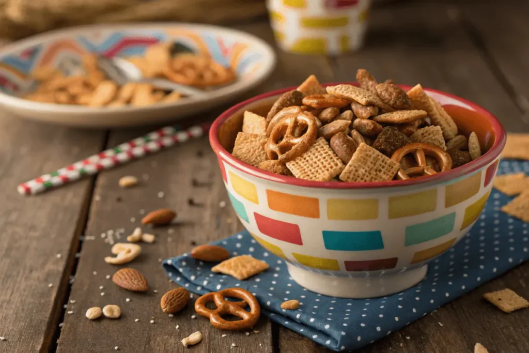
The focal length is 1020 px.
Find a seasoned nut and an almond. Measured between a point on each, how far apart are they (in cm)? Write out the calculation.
Seasoned nut: at (123, 254), depth: about 56.0 cm
Almond: at (210, 252), depth: about 54.6 cm
Gap in the image plane: about 4.8 cm
Depth gap = 56.0 - 54.6 = 1.4 cm
Distance = sqrt(gap in the image plane^2 + depth gap^2) = sqrt(4.8^2 + 1.4^2) = 5.0 cm
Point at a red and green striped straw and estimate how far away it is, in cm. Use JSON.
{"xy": [112, 158], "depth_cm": 68.2}
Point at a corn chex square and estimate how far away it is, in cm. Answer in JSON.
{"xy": [316, 163], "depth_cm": 47.6}
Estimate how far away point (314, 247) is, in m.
0.483
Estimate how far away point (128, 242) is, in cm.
57.8
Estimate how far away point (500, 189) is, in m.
0.612
